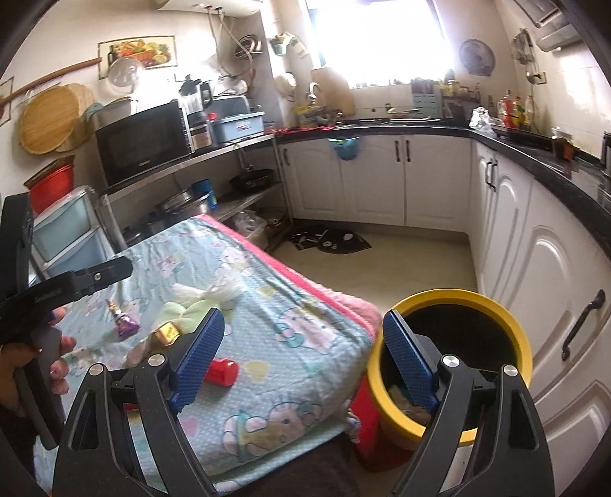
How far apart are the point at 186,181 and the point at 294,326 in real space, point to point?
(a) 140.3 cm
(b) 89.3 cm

a

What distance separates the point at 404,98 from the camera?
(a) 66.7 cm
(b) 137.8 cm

b

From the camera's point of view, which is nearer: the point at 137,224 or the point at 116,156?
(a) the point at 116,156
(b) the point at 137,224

a

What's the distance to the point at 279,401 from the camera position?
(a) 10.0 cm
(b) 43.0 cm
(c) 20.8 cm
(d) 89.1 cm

c

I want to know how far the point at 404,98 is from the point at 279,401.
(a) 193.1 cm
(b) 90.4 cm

a

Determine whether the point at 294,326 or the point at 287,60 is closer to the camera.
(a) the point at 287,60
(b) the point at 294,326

b

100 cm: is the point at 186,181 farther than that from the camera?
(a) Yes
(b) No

a

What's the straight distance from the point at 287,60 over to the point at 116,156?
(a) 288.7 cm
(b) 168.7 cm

b

